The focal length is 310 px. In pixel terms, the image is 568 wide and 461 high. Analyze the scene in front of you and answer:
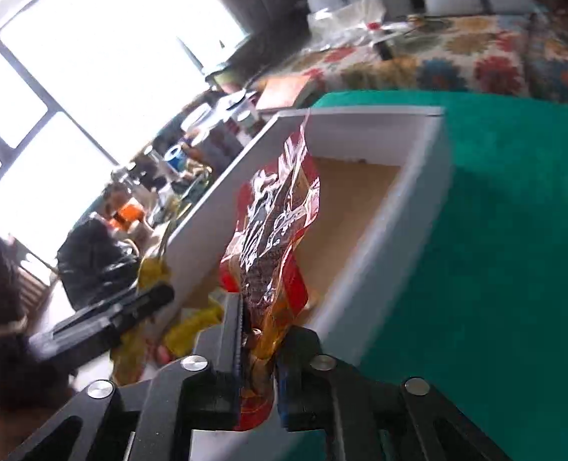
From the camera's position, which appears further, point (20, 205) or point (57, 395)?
point (20, 205)

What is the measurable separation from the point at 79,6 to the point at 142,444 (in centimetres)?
305.7

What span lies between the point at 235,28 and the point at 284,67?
554mm

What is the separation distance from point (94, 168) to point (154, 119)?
73.7 centimetres

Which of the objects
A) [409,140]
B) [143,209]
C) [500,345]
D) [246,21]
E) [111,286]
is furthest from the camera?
[246,21]

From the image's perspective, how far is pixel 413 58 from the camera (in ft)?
2.49

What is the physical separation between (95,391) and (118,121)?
2.92 m

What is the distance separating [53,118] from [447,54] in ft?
9.06

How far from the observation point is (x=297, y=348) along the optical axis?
8.6cm

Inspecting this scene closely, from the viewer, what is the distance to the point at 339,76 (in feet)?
3.13

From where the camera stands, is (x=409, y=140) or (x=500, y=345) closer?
(x=500, y=345)

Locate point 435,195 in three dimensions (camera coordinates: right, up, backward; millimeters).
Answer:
(175, 39, -326)

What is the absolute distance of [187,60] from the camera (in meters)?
2.56

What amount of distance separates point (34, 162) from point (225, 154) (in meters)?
2.24

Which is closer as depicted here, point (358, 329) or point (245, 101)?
point (358, 329)

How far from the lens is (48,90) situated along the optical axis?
184.0 centimetres

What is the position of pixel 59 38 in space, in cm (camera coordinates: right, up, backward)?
(-185.0, 164.1, -172.0)

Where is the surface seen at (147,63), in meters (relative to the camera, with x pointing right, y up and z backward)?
(-1.238, 1.564, -2.386)

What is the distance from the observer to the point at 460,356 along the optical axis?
24.3cm

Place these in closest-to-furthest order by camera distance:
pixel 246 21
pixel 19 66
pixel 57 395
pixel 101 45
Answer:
pixel 57 395 → pixel 246 21 → pixel 19 66 → pixel 101 45

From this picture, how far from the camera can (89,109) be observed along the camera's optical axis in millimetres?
2163

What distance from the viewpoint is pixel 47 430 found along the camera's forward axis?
1.71 inches

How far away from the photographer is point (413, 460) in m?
0.05
